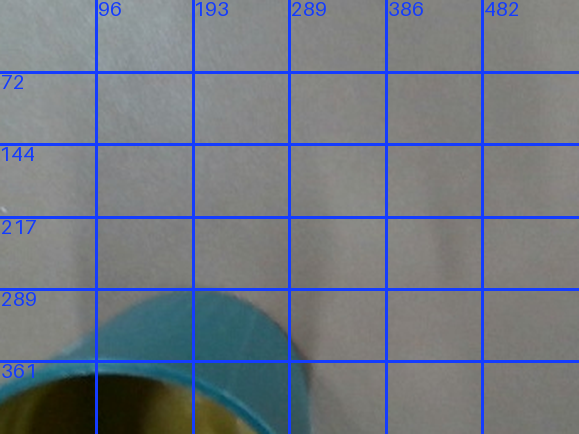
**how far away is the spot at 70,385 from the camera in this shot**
19.9 cm.

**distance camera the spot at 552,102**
21.2 cm.

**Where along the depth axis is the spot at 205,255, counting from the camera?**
21.8 cm.

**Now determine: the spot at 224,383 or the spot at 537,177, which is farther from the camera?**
The spot at 537,177.

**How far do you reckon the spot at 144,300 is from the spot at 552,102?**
14.8 cm.

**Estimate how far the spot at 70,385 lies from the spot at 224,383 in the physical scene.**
8.0 cm.

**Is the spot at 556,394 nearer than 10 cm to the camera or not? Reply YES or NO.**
NO.

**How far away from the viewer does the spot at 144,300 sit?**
21.1 cm.

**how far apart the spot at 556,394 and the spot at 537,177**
7.5 cm.

